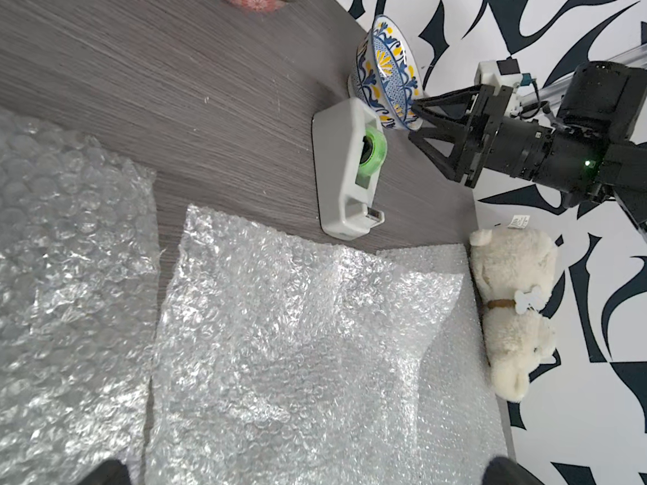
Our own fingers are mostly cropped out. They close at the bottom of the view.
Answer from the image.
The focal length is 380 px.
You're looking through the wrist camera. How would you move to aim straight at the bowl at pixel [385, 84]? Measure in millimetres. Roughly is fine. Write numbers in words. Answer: Right: ninety-five millimetres, up: seventy-one millimetres
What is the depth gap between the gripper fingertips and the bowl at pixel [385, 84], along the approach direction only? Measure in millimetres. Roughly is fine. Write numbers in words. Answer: Three hundred eighty millimetres
